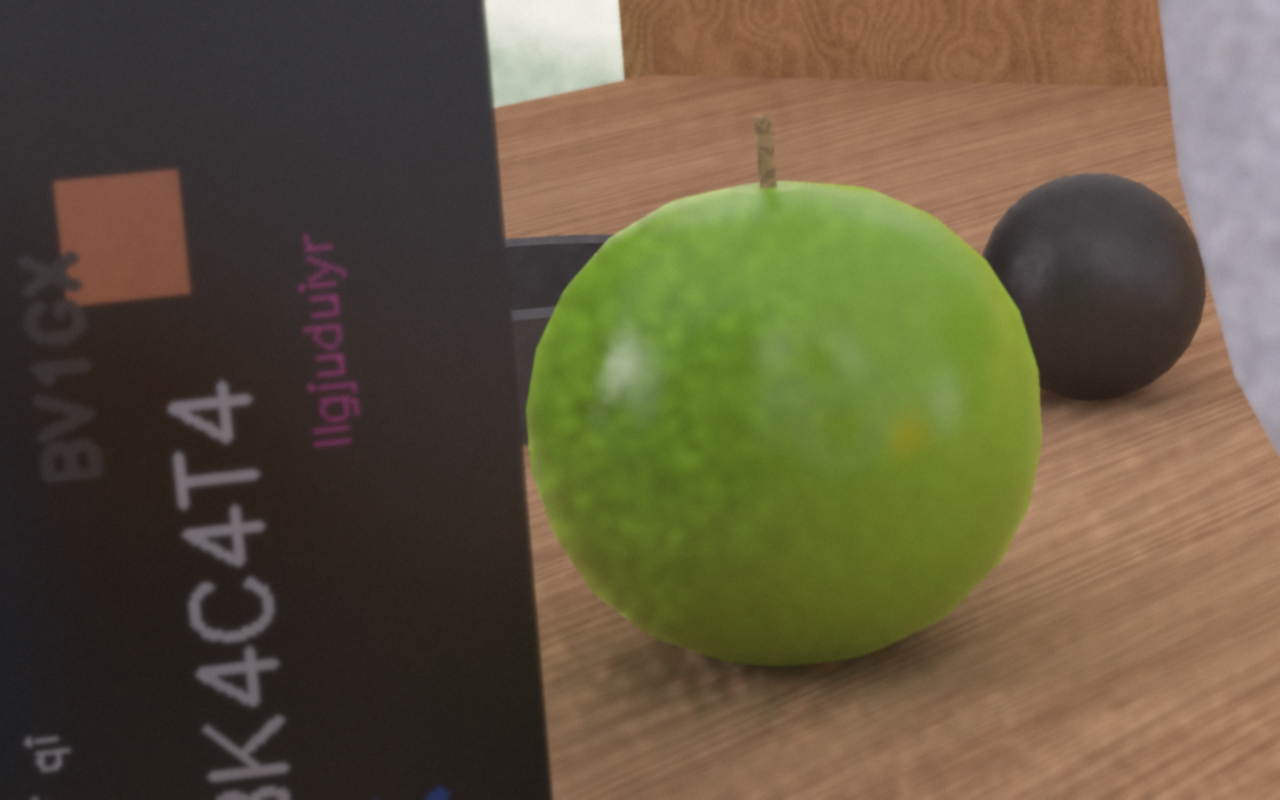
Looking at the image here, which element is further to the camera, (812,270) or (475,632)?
(812,270)

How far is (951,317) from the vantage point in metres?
0.47

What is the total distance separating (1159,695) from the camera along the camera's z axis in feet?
1.53

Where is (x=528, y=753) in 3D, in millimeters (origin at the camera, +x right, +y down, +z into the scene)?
(-11, 35, 341)

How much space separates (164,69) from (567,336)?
6.45 inches

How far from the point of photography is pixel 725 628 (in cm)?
47.5

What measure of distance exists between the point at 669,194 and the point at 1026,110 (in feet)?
0.53

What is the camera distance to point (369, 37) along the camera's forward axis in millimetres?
325

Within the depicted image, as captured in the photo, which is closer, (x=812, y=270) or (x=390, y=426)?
(x=390, y=426)

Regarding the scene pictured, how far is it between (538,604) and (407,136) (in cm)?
21.9

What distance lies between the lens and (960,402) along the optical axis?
46.7cm

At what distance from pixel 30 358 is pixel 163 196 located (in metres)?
0.02

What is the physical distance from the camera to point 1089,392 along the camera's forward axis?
641 millimetres

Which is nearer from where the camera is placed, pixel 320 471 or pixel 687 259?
pixel 320 471

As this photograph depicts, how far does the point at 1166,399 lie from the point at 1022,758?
212 millimetres

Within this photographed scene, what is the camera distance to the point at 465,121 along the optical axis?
32.8 centimetres

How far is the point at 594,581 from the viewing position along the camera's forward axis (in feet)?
1.60

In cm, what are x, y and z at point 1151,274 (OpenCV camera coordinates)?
(9.4, -2.3, 62.9)

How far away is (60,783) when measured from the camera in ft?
1.09

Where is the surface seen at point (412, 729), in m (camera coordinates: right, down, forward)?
(-0.022, 0.032, 0.338)

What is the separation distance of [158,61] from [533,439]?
0.17 meters
